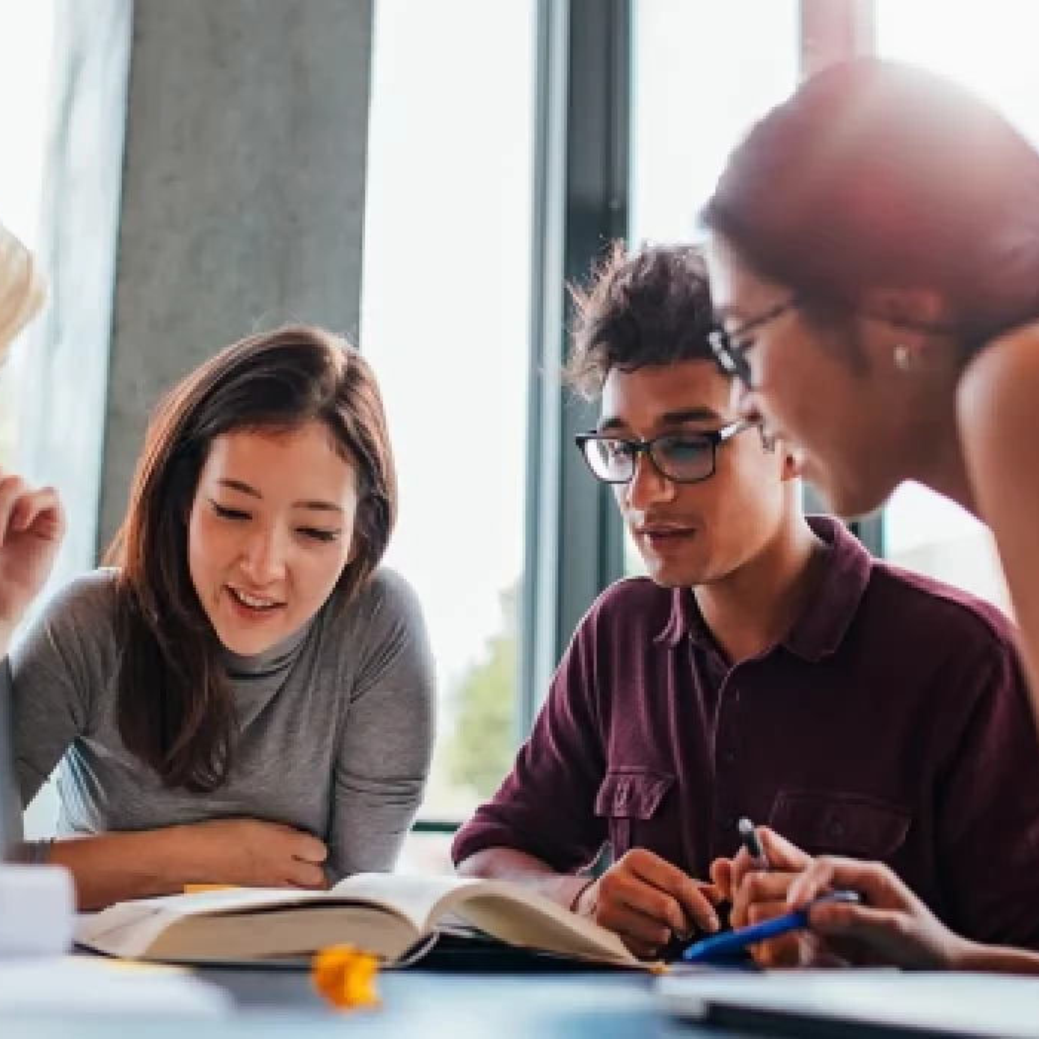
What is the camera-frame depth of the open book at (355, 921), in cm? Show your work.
Opposite edges: (73, 932), (617, 935)
Physical size across the line of sight ≈ 37.6 cm
Size in pixels = √((617 − 73)² + (935 − 932)²) = 544 px
Focal length ≈ 1580 px
Distance = focal length × physical size ÷ size in pixels = 1580 × 37.6 ÷ 544 = 109.2 cm
